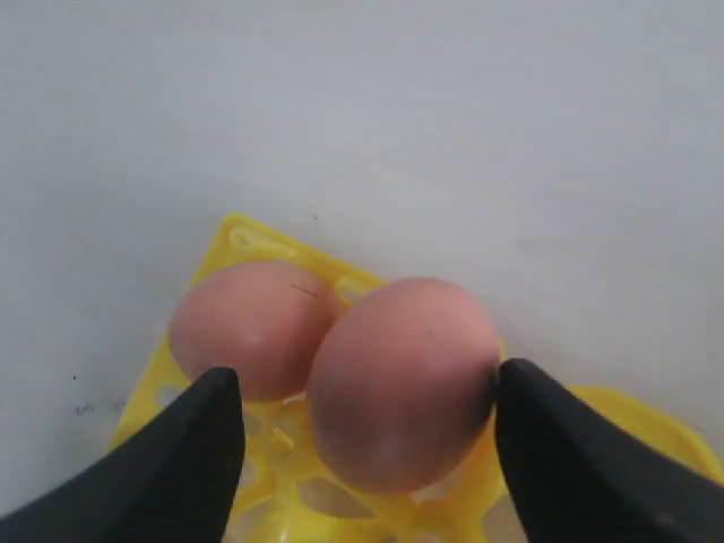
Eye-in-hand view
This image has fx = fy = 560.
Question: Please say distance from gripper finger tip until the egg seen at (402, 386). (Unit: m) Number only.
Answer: 0.010

